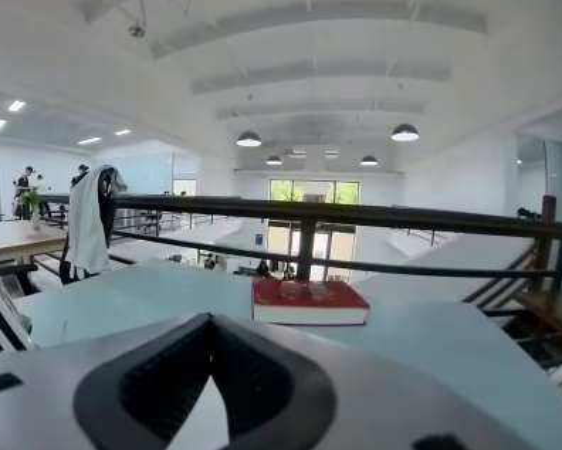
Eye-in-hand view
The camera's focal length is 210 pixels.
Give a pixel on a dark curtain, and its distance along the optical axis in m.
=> Dark curtain not found
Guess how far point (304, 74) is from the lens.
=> ~3.74 metres
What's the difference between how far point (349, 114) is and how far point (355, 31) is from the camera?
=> ~2.56 metres
